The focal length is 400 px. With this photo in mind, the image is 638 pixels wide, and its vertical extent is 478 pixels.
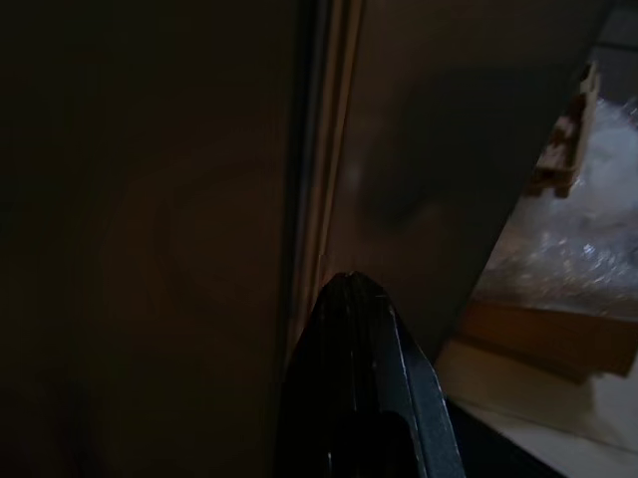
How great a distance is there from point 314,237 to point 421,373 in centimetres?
4.6

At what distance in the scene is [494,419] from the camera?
93.5cm

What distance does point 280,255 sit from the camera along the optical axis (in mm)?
113

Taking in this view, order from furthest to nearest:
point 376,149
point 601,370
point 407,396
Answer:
1. point 601,370
2. point 376,149
3. point 407,396

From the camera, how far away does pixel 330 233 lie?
10.6cm

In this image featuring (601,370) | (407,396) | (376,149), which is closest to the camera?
(407,396)

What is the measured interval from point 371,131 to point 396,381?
2.21 inches

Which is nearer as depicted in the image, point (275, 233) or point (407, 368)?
point (407, 368)

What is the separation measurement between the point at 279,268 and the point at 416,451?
0.065 meters

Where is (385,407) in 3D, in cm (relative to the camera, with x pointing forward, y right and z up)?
(6.6, 1.1, -2.8)

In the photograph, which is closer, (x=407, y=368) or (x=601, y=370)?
(x=407, y=368)

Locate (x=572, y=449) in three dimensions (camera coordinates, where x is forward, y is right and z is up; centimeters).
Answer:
(90.3, 58.2, -47.9)

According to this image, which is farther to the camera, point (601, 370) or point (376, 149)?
point (601, 370)

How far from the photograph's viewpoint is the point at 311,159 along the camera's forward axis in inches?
3.68

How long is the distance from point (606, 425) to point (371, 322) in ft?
3.929

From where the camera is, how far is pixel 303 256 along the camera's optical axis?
108 millimetres

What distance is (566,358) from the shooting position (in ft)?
2.911

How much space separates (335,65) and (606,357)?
104.6 cm

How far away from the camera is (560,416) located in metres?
0.961

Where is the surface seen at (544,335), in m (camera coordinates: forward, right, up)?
(0.866, 0.495, -0.206)

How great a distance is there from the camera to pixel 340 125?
0.089 meters

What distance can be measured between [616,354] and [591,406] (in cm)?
22.3

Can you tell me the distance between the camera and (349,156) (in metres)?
0.095
